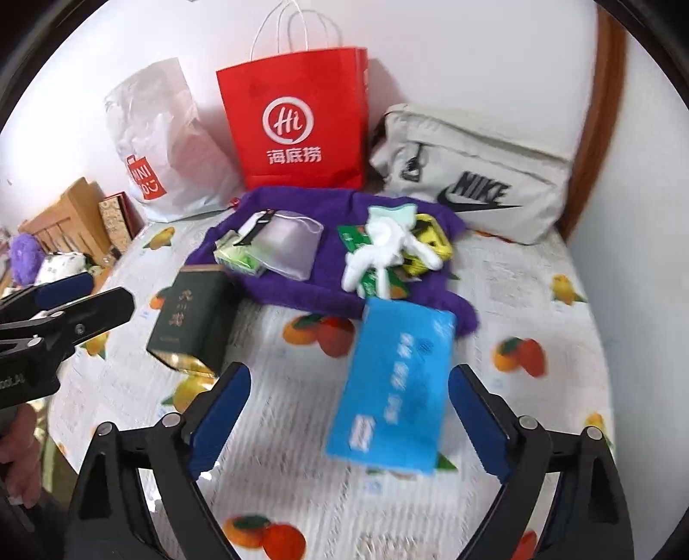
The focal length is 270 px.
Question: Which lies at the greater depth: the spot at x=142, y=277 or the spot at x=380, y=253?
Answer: The spot at x=142, y=277

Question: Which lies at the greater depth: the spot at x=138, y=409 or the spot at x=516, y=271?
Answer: The spot at x=516, y=271

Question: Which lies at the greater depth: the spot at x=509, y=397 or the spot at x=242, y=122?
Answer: The spot at x=242, y=122

